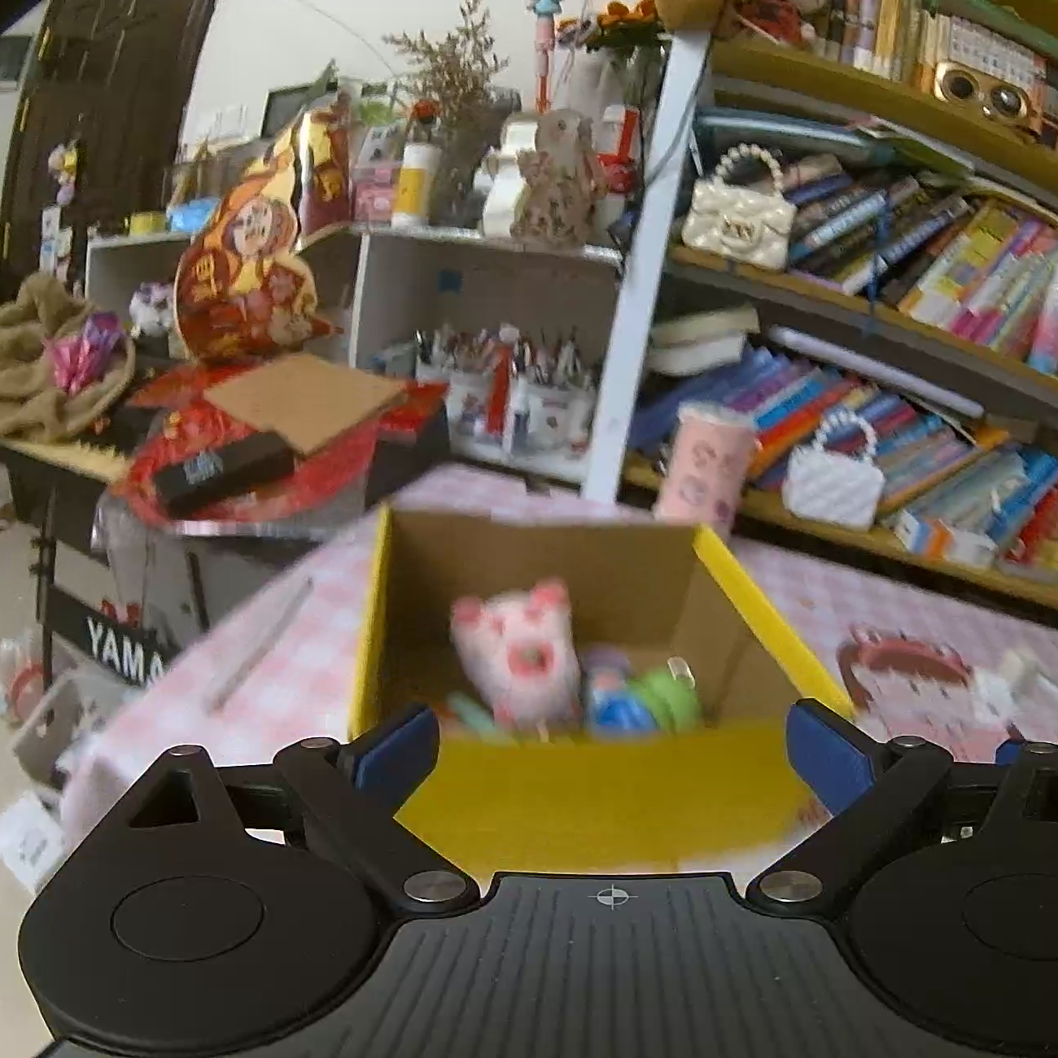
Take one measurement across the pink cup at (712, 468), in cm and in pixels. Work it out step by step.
True size ≈ 8.2 cm
Edges: (671, 457), (745, 477)
Size in pixels = √((745 − 671)² + (477 − 457)²) = 77 px
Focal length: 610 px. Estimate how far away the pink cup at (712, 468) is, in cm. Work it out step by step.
Distance from the camera = focal length × true size ÷ size in pixels = 610 × 8.2 ÷ 77 = 65.0 cm
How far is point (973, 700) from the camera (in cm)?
52.6
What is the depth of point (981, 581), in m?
0.747
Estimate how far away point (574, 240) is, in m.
0.693
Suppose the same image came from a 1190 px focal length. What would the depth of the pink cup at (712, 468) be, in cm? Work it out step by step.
Distance from the camera = focal length × true size ÷ size in pixels = 1190 × 8.2 ÷ 77 = 126.7 cm
